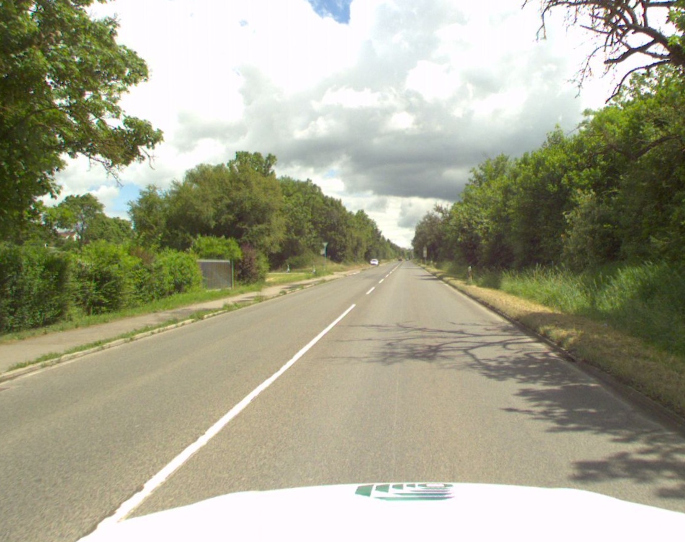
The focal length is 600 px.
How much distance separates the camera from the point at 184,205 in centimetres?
3846

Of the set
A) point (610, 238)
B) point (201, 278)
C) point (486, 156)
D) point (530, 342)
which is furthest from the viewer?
point (486, 156)

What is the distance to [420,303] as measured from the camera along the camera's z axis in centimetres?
2001

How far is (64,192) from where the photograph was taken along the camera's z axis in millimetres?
15536

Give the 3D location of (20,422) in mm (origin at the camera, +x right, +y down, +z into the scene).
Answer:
(-3262, 1524, 6566)

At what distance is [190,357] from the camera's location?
10472 millimetres

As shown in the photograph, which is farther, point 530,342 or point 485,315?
point 485,315

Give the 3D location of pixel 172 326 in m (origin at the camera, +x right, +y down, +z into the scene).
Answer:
(-4.31, 1.39, 16.11)

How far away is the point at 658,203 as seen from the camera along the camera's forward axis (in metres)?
18.5

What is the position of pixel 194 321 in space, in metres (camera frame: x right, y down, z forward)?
(-4.11, 1.40, 17.65)

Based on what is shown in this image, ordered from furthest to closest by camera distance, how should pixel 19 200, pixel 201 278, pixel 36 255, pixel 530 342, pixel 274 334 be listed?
pixel 201 278 > pixel 36 255 > pixel 19 200 > pixel 274 334 > pixel 530 342

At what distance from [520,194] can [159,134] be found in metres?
19.8

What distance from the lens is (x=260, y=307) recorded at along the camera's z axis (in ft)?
71.3

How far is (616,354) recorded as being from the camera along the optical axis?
8054 millimetres

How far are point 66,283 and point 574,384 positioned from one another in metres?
15.3

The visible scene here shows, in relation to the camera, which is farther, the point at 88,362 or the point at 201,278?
the point at 201,278

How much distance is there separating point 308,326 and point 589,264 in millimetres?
13388

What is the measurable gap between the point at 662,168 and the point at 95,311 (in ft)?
60.1

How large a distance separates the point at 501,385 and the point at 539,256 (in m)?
25.5

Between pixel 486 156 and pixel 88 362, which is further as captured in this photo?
pixel 486 156

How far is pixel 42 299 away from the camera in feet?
55.4

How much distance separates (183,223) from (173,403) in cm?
3256

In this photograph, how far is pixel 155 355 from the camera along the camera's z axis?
443 inches
